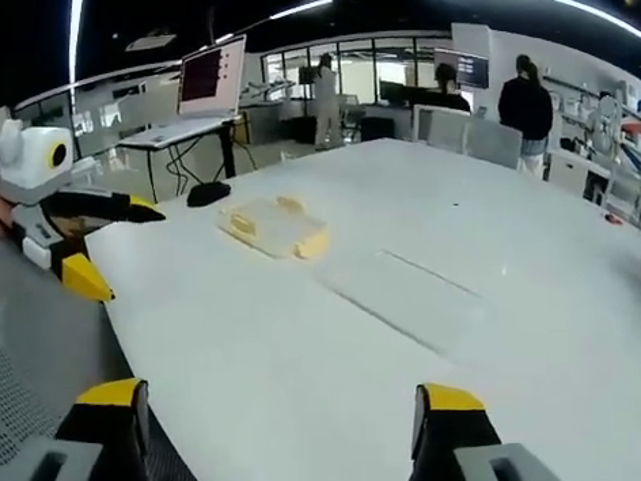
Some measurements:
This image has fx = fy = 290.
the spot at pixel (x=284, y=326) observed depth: 26.9 centimetres
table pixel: (x=382, y=348)
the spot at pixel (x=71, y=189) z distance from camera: 21.1 centimetres
